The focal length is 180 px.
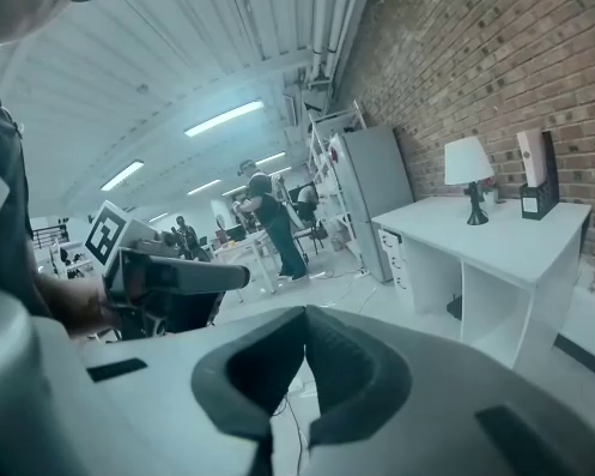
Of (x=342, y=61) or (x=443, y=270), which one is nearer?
(x=443, y=270)

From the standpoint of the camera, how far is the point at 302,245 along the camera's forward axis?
12.513 ft

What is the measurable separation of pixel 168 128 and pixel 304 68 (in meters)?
2.258

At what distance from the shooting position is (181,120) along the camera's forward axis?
215.5 cm

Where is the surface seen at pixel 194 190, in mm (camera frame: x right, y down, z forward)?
(-2239, -1002, 3557)

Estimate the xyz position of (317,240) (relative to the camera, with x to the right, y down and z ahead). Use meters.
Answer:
(0.424, 0.054, 3.770)

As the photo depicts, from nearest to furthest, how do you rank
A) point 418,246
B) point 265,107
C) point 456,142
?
point 456,142 → point 418,246 → point 265,107

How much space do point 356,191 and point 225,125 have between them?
109.65 inches

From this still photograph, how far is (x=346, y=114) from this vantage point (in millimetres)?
1858

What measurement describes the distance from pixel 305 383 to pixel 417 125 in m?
2.007

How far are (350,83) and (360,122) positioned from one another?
0.591 m

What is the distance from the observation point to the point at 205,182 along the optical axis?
139.20 inches

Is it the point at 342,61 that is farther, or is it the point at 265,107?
the point at 265,107

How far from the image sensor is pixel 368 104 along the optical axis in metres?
1.659

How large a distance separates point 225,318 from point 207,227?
2.259 metres

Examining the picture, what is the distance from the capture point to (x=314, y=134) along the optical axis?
215.1cm

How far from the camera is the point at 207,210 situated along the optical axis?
3666 mm

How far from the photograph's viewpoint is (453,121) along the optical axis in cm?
76.5

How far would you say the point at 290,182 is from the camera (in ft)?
12.712

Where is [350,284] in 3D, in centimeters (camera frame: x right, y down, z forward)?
(56.9, 51.6, 191.3)

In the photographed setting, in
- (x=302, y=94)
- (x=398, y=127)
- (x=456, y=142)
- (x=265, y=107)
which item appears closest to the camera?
(x=456, y=142)

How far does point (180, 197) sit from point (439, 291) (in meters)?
4.591

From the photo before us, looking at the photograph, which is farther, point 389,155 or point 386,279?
point 386,279
